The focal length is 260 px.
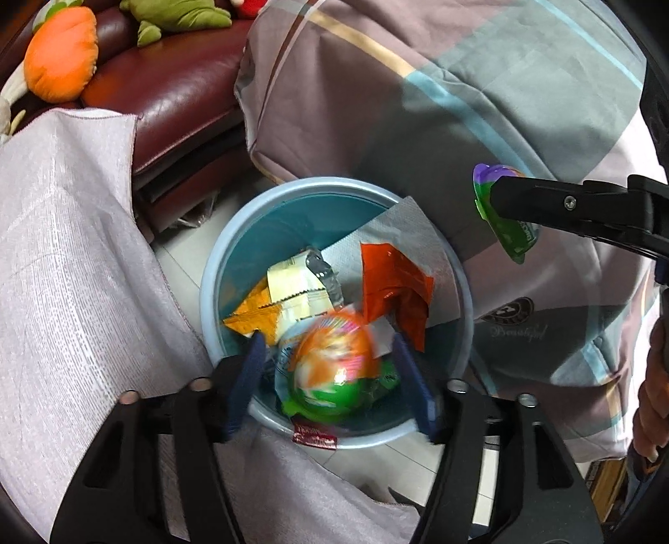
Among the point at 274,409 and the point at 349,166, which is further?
the point at 349,166

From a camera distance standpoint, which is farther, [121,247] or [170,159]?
[170,159]

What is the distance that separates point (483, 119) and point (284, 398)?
0.245 m

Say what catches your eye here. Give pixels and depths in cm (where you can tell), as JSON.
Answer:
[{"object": "small dark red packet", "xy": [315, 435], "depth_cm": 14.5}, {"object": "lilac cloth", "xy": [71, 260]}, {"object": "checked quilt", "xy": [480, 104], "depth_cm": 13.5}, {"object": "orange egg package", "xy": [333, 368]}, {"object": "red wrapper", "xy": [391, 284], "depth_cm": 17.8}, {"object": "blue bin", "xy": [466, 310], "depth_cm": 20.9}]

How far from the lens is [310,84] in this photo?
215mm

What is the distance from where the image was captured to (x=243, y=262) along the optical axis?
0.711 ft

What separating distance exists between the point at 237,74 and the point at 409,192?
1.244ft

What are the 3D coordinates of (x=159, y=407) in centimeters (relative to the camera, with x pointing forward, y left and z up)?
(6.2, 5.5, -4.4)

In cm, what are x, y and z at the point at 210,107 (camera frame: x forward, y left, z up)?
(34.1, 20.1, 28.2)

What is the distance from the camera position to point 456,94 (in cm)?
14.3

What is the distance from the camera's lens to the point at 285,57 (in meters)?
0.197

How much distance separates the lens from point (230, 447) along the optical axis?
0.403 feet

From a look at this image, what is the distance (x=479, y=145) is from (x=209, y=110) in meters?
0.412

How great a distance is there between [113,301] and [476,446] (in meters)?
0.187

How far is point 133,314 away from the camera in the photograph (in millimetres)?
130

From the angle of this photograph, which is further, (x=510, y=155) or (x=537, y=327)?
(x=537, y=327)

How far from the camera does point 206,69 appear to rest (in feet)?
1.032

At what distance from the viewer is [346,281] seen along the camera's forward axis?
277 millimetres
